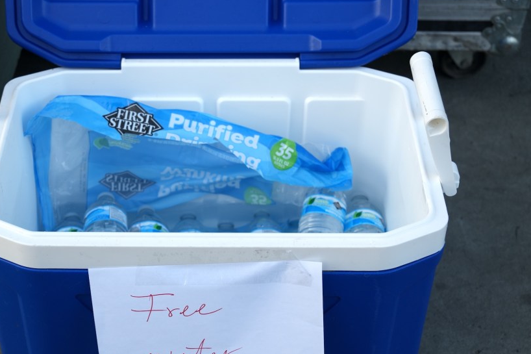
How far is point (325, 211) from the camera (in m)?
1.170
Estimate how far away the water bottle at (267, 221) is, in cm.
129.1
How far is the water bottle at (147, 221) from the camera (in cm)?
114.0
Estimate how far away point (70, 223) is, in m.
1.254
